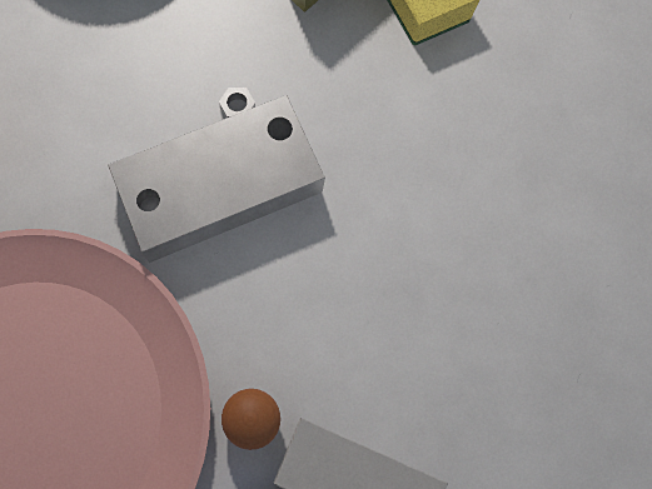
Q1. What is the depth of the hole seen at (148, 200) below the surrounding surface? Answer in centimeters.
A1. 2.0

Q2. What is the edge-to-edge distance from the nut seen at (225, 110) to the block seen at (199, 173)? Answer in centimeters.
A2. 0.5

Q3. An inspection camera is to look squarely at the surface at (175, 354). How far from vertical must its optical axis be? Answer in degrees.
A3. 30

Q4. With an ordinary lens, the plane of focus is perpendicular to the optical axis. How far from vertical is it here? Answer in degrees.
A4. 76

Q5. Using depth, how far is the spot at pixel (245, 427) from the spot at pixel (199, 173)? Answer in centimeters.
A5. 19.0

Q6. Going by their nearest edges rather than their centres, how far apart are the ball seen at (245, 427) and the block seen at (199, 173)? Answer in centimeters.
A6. 12.0

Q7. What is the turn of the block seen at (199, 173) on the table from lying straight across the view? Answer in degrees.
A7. 24

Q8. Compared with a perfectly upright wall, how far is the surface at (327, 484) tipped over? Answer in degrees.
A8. 90

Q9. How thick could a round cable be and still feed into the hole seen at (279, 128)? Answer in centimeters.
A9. 2.0

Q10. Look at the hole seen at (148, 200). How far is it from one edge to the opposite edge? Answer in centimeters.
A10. 1.8

